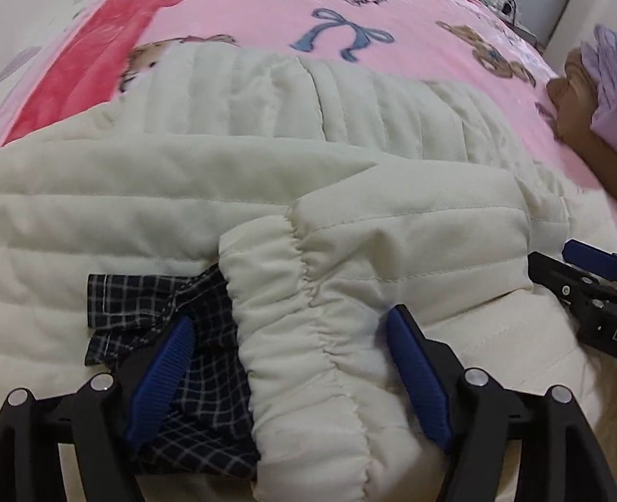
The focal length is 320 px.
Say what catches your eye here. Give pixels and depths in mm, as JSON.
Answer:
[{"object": "cream quilted padded jacket", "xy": [172, 200], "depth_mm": 114}, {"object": "dark checked cotton shirt", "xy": [214, 383], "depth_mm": 97}, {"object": "pink bear-print plush blanket", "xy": [401, 39], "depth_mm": 389}]

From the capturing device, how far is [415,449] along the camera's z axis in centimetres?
6.9

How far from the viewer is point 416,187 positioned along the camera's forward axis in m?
0.116

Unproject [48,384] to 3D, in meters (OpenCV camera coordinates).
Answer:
(-0.099, 0.054, 0.086)

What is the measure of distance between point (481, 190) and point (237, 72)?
0.133 meters

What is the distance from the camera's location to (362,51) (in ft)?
1.088

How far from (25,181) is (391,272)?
0.164m

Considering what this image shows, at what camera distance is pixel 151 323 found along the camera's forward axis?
0.337 ft

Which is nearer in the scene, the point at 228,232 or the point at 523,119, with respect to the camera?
the point at 228,232

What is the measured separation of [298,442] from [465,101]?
0.692ft

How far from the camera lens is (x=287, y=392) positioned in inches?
3.34

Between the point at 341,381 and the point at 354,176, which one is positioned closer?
the point at 341,381

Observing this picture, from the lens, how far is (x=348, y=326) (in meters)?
0.097

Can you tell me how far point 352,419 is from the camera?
7.9cm

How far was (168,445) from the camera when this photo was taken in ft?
0.244

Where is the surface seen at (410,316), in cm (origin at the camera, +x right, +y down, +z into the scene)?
(3.3, 2.1, 10.0)

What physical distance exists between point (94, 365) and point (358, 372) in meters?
0.095

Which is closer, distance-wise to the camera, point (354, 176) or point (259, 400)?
point (259, 400)
